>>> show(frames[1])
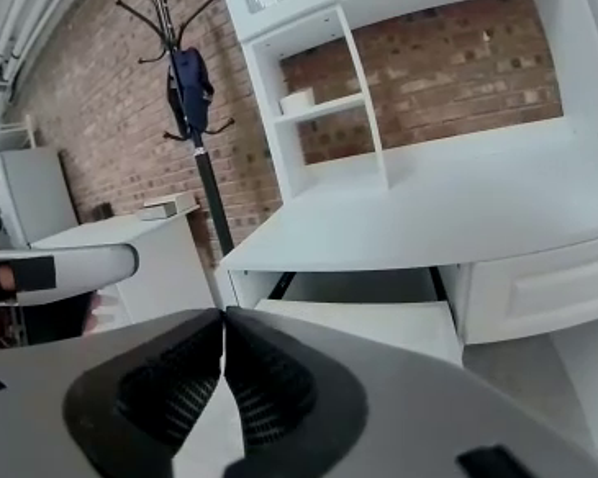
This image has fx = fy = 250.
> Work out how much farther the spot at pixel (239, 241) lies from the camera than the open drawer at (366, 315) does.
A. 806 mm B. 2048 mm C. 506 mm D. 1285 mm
A
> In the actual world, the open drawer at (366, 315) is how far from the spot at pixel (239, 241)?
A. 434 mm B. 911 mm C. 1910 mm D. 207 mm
B
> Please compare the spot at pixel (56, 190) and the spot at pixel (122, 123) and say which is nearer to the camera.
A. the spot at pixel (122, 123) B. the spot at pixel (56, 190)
A
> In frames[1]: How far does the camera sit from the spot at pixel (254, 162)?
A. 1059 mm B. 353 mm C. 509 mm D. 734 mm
A
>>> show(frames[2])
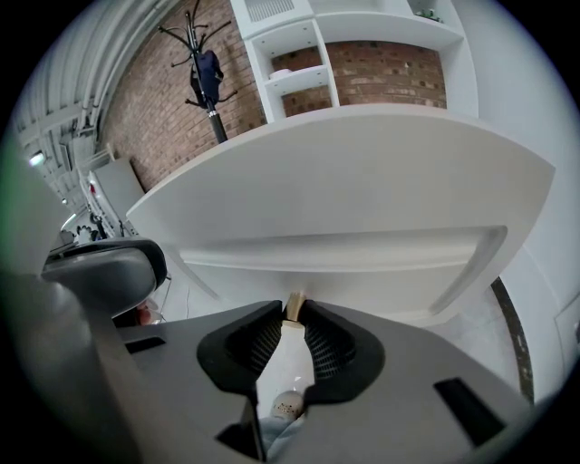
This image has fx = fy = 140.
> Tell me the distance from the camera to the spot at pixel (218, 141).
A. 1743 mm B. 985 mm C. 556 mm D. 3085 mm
C
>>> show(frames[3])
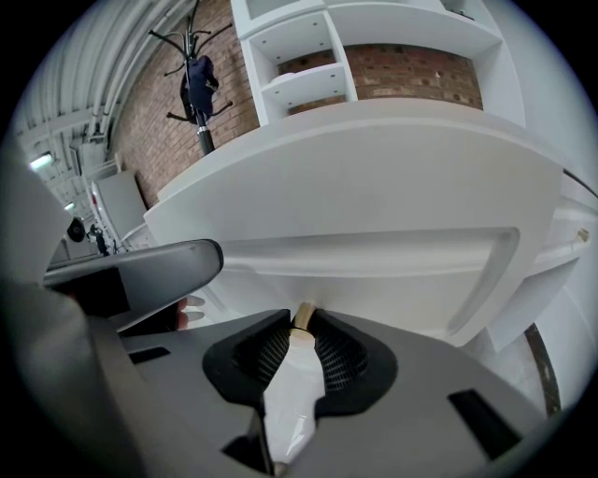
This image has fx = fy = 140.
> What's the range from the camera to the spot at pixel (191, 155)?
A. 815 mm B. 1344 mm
A
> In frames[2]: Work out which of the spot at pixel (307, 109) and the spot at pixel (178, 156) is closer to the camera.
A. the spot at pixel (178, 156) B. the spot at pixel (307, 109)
B
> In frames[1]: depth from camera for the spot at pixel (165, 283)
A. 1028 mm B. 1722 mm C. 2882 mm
A
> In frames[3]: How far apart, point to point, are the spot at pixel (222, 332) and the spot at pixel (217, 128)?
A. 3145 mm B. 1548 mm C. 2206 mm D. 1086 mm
D
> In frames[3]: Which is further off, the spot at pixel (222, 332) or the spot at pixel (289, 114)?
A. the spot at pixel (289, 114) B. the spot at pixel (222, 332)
A
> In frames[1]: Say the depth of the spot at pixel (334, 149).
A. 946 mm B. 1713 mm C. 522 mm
A
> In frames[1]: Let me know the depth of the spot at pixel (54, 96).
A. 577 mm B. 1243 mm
B
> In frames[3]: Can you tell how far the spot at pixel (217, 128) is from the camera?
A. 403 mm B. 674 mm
B
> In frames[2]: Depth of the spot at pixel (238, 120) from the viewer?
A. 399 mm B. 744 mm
B
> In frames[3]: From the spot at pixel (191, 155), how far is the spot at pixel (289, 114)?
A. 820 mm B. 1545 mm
A
